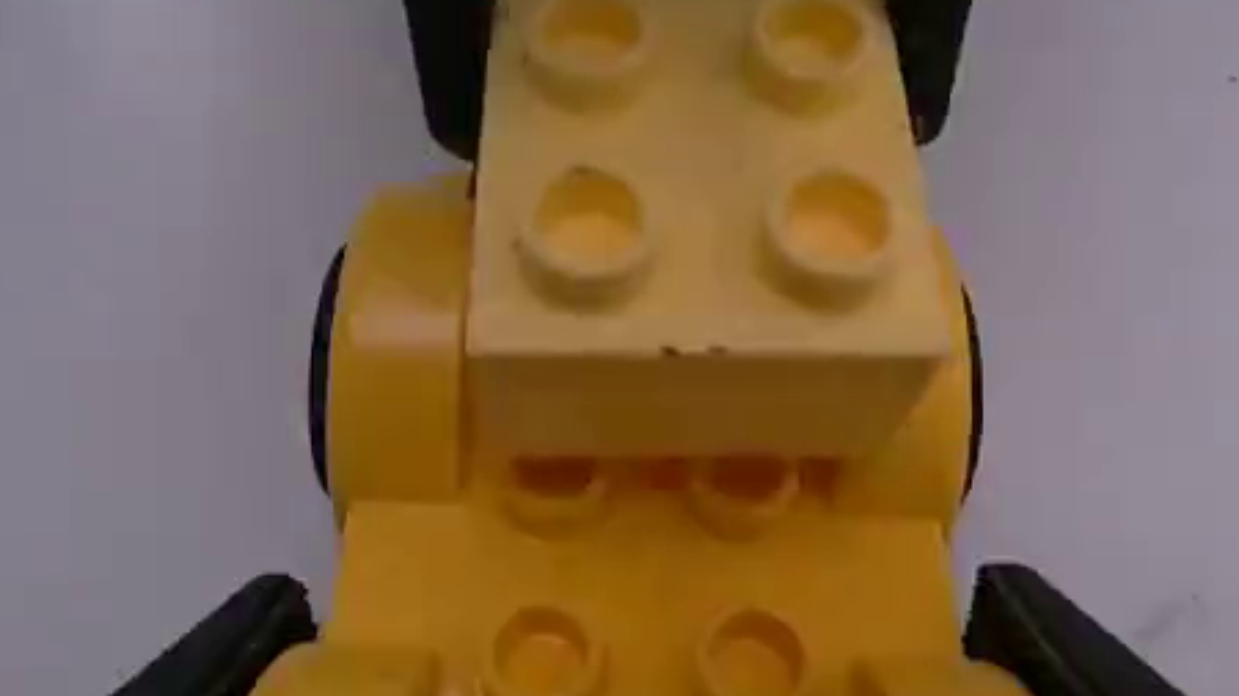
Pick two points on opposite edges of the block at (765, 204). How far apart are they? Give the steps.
Physical span ≈ 3.2 cm
Edges: (477, 204), (923, 204)
Apparent span = 923 - 477 = 446 px
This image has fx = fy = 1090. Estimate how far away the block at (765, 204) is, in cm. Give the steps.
Depth = focal length * physical span / apparent span = 1090 * 3.2 / 446 = 7.8 cm
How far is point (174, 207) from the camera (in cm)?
14.4
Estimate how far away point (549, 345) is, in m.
0.074
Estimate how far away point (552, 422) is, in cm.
8.2
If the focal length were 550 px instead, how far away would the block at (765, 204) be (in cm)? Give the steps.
Depth = focal length * physical span / apparent span = 550 * 3.2 / 446 = 3.9 cm
